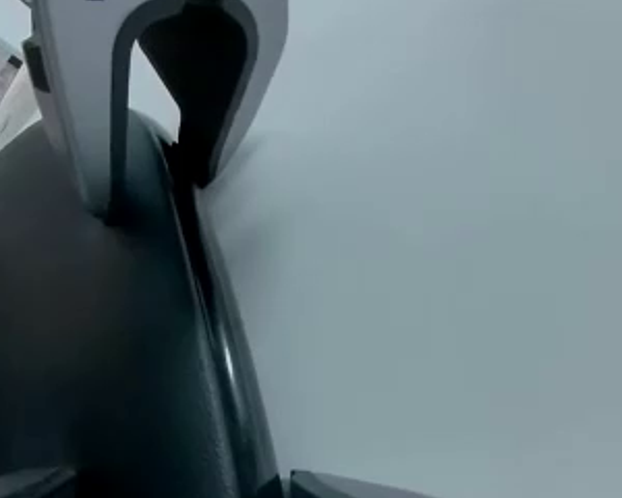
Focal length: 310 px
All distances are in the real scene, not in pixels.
From the spot at (94, 52) to the spot at (191, 472) it is 0.135 metres.
In terms of distance to the camera, between the spot at (256, 46) and the spot at (193, 364) the larger belongs to the spot at (256, 46).
The distance between the lens and the spot at (67, 438) is 0.075 metres.
A string stretched from the spot at (48, 443) to the spot at (256, 46) would measure 0.186 metres.
The distance separating the spot at (92, 123) and the spot at (193, 364) is roughly 0.090 metres.
The z-distance from the camera to the spot at (92, 123) is 0.089 metres.
